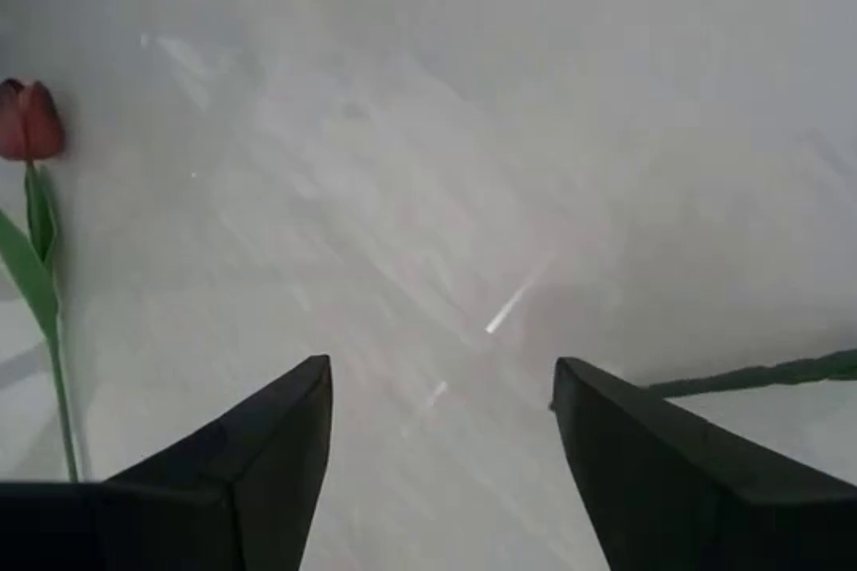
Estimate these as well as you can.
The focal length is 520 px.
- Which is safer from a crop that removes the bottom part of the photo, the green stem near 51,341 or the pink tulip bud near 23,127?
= the pink tulip bud
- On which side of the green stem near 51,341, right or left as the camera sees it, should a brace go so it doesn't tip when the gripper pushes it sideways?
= left
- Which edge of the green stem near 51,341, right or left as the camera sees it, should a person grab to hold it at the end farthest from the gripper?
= left
